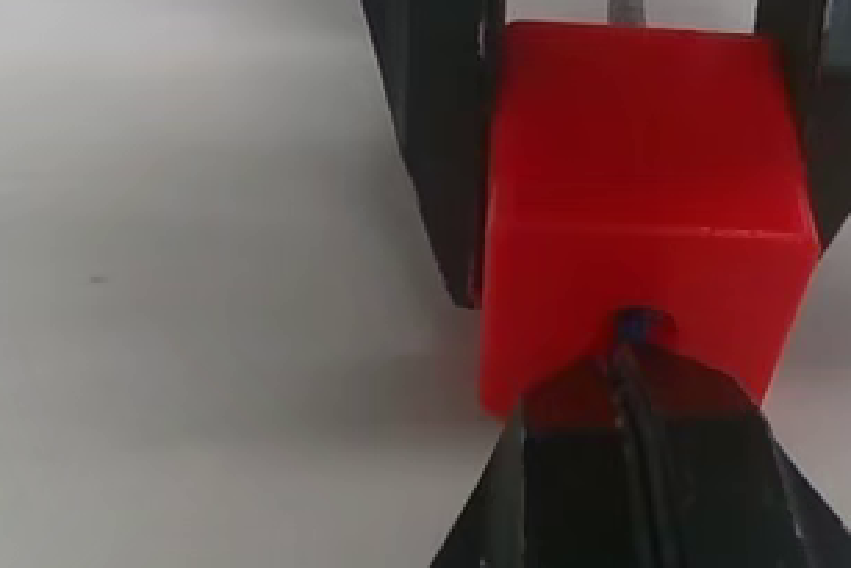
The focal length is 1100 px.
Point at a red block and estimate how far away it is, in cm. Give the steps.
Pixel: (644, 184)
Endpoints: (488, 217), (812, 230)
Size in the image = sqrt((812 - 488)^2 + (230 - 217)^2) = 324 px
True size ≈ 2.7 cm
Depth = focal length * true size / size in the image = 1100 * 2.7 / 324 = 9.2 cm
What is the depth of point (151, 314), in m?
0.120
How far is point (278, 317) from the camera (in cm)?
12.0
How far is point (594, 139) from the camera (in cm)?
9.6
